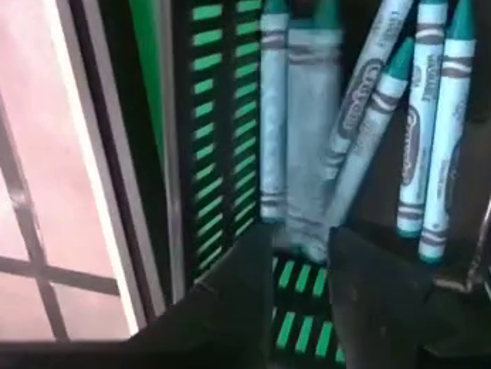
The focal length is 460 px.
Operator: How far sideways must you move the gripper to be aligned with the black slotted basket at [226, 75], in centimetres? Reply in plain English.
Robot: Measured sideways from the fingers, the position of the black slotted basket at [226, 75] is 2.1 centimetres to the left.
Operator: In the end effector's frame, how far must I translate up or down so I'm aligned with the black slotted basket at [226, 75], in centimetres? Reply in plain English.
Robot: The up/down offset of the black slotted basket at [226, 75] from the tool axis, in the gripper's frame, is 3.3 centimetres up.
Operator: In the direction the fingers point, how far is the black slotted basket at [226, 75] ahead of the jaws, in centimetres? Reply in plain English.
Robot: The forward offset of the black slotted basket at [226, 75] from the gripper's fingertips along the approach axis is 4.7 centimetres.
